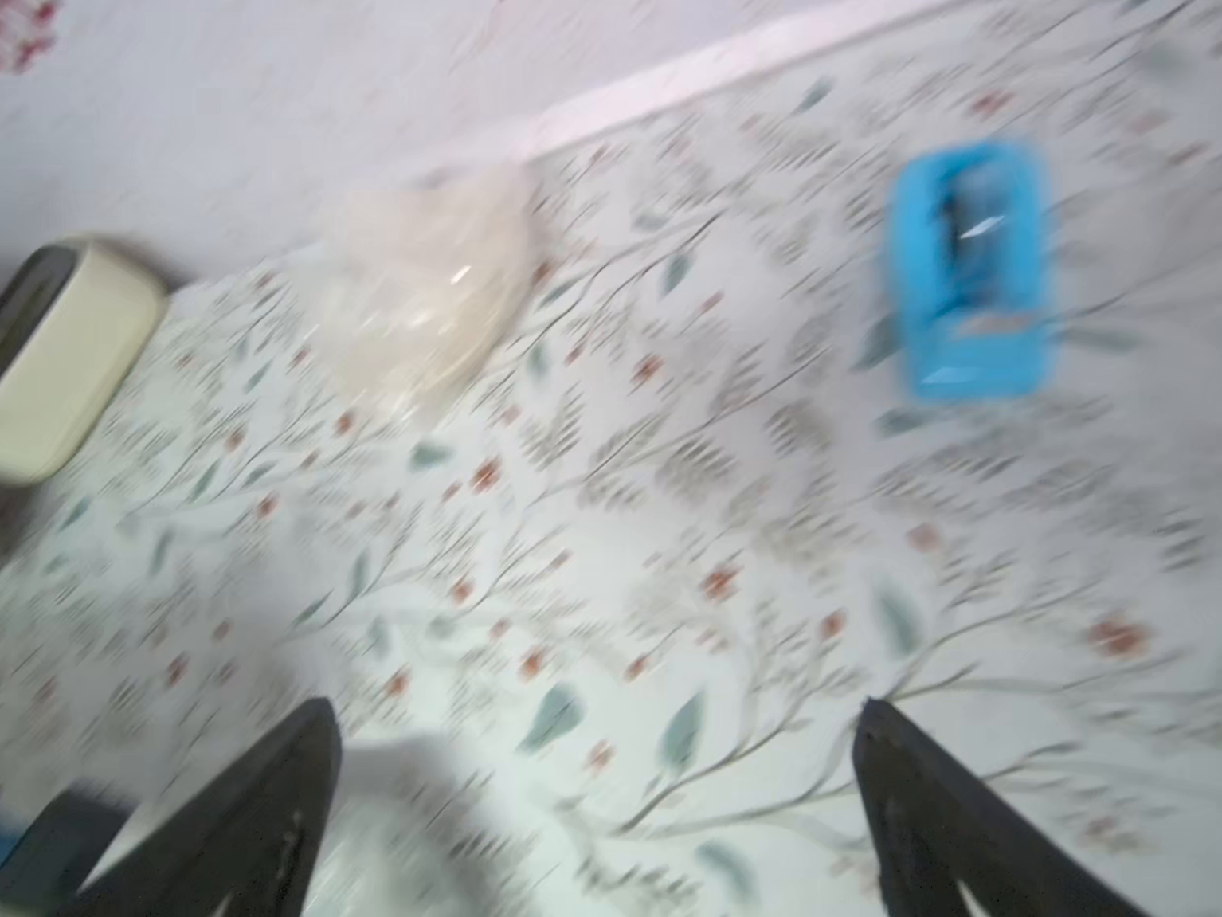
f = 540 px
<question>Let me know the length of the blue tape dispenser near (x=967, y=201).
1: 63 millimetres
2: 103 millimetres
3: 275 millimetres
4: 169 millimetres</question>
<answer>2</answer>
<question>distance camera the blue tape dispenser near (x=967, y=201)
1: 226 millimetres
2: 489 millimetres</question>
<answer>1</answer>
